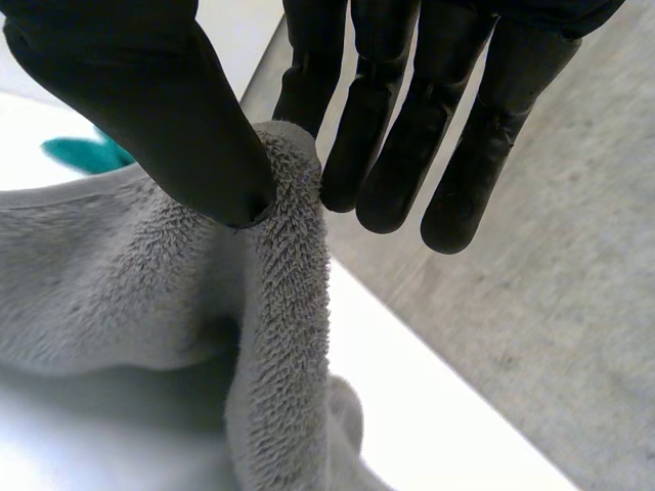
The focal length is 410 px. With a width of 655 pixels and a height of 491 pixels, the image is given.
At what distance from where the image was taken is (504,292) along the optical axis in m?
0.640

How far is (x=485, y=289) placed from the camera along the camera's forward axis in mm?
656

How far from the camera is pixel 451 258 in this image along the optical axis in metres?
0.686

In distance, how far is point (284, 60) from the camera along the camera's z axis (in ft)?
2.946

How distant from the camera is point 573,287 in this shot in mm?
586

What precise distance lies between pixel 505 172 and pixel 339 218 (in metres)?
0.318

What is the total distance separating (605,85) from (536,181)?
0.515ft

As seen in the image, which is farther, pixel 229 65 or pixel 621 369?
pixel 229 65

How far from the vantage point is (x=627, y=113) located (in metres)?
0.553

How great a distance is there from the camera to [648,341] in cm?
53.9

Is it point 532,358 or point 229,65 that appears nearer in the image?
point 532,358

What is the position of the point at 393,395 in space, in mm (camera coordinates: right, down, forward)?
(88, 195, 512)

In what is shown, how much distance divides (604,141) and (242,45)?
700 millimetres

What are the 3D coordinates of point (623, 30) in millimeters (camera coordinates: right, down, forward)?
(418, -296, 557)

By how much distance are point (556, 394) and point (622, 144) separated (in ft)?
1.222

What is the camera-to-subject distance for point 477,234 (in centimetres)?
66.4
